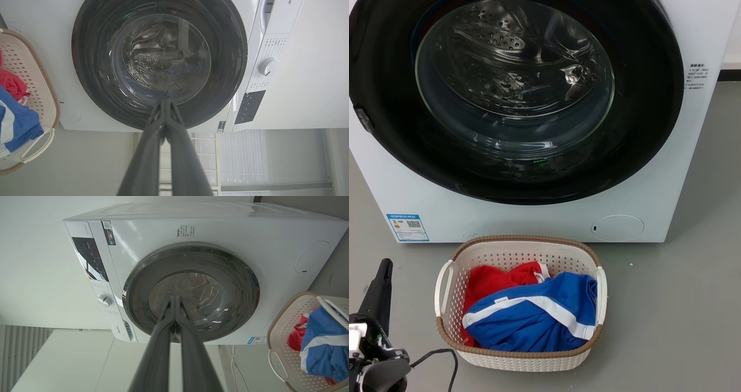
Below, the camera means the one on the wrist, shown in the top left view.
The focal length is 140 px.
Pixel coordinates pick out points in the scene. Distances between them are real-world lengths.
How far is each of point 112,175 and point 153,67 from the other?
1131mm

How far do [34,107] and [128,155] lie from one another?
1230 mm

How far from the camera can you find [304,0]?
34.6cm

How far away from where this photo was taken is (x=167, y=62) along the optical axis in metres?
0.474

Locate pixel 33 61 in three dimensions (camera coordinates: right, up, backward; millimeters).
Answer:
(-387, 99, -356)

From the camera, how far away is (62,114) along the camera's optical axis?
0.559 meters

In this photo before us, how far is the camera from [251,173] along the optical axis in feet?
6.258

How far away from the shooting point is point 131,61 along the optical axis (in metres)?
0.471

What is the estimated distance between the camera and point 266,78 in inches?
19.09

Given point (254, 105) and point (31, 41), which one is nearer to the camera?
point (31, 41)

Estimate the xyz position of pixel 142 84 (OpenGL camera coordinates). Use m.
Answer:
(-0.122, 0.051, -0.528)

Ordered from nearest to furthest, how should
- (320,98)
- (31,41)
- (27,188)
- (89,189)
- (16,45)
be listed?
1. (16,45)
2. (31,41)
3. (27,188)
4. (320,98)
5. (89,189)

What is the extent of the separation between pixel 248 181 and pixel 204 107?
6.506ft

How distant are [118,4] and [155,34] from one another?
12.7cm

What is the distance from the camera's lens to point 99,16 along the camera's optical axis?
0.328 meters

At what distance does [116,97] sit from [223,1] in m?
0.411

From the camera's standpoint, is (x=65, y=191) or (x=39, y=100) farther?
(x=65, y=191)

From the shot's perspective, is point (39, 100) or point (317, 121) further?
point (317, 121)

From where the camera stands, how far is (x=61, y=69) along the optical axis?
0.440 meters

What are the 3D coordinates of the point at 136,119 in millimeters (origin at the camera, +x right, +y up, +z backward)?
(-140, -79, -515)

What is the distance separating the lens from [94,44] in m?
0.370

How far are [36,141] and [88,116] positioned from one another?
0.634 feet

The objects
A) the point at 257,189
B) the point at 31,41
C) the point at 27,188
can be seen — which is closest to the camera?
the point at 31,41
